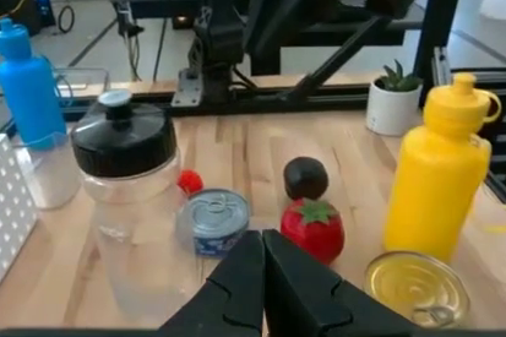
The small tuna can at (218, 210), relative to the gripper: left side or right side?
Left

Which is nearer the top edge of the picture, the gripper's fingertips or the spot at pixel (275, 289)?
The gripper's fingertips

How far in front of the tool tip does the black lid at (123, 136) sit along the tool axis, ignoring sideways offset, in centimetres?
Roughly 13.8 centimetres

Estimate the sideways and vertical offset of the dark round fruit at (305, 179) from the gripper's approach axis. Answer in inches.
Right: 3.3 inches, then down: 4.4 inches

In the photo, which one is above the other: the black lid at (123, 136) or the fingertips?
The black lid at (123, 136)

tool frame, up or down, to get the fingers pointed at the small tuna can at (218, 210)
Down

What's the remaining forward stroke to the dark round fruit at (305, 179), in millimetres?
Roughly 347 millimetres

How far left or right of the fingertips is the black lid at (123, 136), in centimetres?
Left: 7.3 centimetres

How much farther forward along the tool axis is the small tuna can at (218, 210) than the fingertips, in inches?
Roughly 12.5 inches

